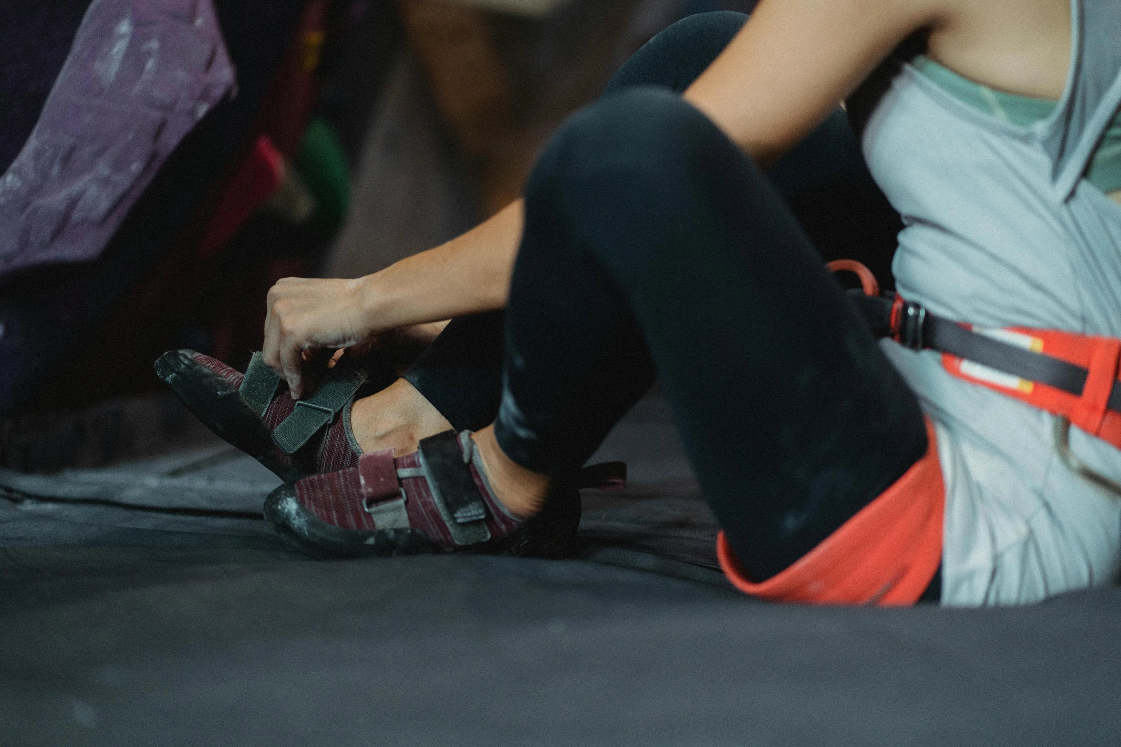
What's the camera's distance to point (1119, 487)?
The depth is 63.9cm.
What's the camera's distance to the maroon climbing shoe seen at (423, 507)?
The depth is 80.6cm.
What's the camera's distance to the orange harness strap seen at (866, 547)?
The depth is 62.1cm.
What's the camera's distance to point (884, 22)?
The depth is 61.5cm.
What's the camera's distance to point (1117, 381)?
The depth is 62.5cm.
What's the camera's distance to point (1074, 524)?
The depth is 63.2cm.
